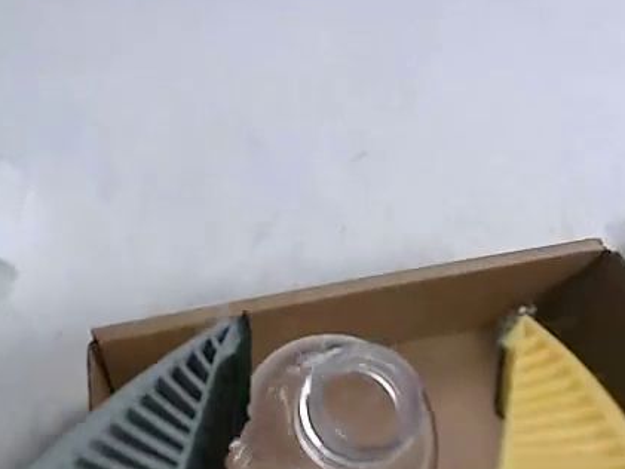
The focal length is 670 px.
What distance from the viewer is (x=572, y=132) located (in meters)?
0.315

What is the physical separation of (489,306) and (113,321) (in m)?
0.134

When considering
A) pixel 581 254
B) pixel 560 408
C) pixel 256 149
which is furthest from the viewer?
pixel 256 149

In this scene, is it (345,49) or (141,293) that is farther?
(345,49)

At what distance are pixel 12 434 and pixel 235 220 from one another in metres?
0.108

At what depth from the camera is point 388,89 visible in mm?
320

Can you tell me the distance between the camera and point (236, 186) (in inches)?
10.92

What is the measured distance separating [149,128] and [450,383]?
163 millimetres

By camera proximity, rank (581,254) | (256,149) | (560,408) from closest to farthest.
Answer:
(560,408)
(581,254)
(256,149)

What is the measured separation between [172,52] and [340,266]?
0.446 ft

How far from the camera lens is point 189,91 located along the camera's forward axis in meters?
0.305

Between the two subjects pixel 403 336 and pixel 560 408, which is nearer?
pixel 560 408

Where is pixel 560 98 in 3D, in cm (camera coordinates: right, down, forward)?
(12.0, -6.6, 32.4)

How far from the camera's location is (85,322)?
9.30 inches

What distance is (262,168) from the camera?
0.286 m

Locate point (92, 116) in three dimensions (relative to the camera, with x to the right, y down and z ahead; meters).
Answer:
(-0.095, -0.051, 0.287)

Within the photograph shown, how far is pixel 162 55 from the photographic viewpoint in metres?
0.313

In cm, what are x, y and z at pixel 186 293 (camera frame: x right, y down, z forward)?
(-4.7, 2.2, 24.9)

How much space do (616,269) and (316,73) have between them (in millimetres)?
164

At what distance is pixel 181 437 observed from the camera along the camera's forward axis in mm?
94

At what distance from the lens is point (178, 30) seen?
1.061 feet
